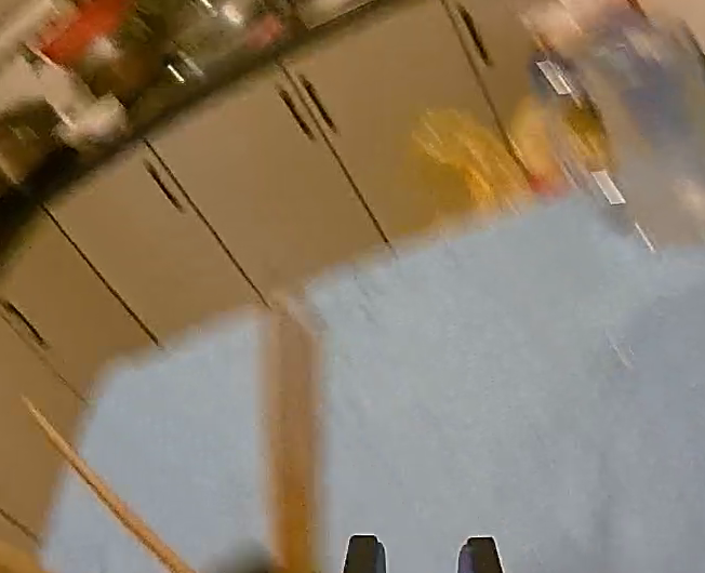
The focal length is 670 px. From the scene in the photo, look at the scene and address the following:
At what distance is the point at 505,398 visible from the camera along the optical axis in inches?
16.18

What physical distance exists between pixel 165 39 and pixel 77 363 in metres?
1.00

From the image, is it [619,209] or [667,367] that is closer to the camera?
[667,367]

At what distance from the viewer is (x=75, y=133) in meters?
1.63

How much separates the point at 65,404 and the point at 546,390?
1.29m

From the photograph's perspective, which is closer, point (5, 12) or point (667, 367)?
point (667, 367)

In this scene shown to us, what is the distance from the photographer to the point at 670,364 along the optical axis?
366 millimetres

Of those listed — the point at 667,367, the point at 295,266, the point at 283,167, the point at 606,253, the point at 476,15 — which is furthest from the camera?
the point at 295,266

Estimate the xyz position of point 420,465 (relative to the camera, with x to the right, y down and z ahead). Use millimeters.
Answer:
(42, 111, 402)

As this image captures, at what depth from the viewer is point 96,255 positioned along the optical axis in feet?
5.49

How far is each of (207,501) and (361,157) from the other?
1.14 metres

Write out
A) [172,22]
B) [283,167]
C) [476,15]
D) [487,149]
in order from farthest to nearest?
[172,22] → [283,167] → [476,15] → [487,149]

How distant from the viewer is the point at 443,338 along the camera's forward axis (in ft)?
1.59

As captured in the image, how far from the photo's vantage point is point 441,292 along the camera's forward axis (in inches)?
20.85

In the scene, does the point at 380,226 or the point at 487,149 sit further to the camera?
the point at 380,226

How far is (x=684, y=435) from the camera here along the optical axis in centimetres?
32.5

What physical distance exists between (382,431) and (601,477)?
159 millimetres

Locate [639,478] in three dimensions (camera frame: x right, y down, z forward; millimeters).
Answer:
(153, 100, 320)

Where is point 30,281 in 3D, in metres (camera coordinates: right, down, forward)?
(-0.766, -0.033, 1.454)

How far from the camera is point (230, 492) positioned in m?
0.47

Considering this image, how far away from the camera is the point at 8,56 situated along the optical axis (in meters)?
1.85

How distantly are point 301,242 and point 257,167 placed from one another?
9.10 inches

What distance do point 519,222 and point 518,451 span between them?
240mm
